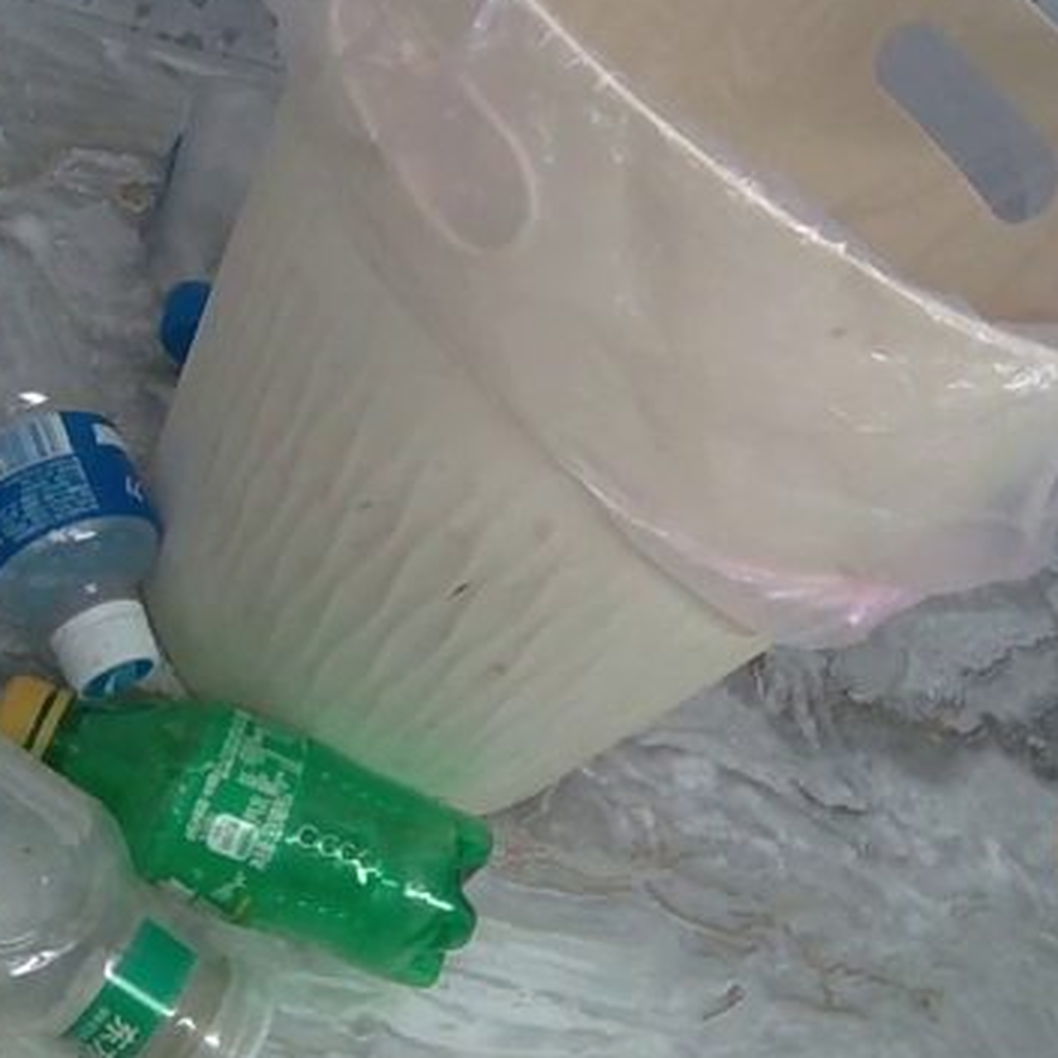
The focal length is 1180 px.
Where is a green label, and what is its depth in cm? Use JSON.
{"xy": [142, 987], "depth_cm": 32.0}
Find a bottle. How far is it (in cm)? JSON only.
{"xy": [235, 813], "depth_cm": 34.9}
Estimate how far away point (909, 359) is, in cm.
22.6
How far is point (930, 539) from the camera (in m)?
0.26
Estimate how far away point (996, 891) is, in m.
0.54
